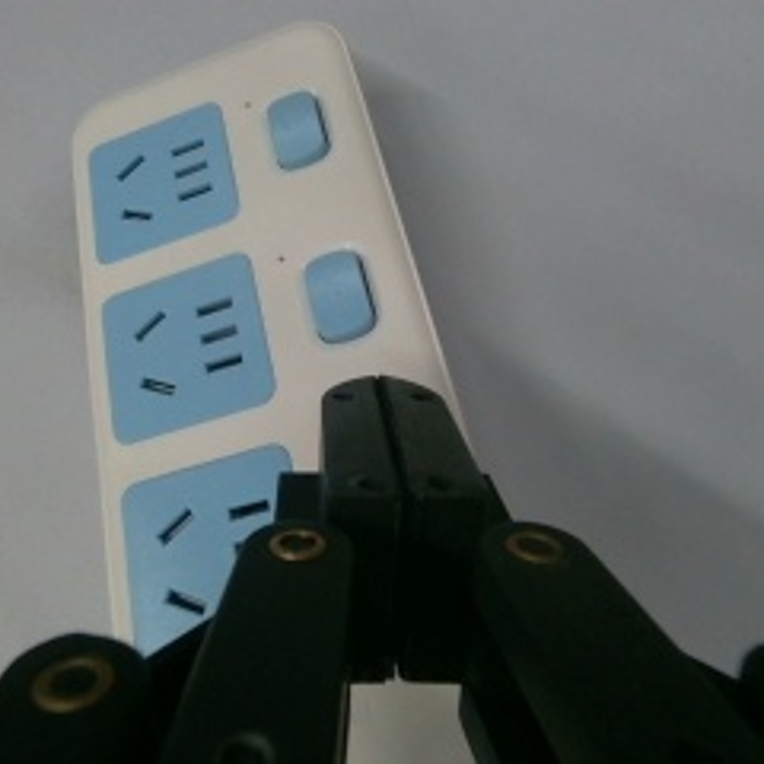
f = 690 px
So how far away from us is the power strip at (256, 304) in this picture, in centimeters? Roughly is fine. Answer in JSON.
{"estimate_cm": 14}
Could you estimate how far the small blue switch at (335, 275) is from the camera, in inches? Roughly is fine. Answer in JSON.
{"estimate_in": 5}
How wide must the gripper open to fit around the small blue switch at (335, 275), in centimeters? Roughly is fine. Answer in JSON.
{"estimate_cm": 1}
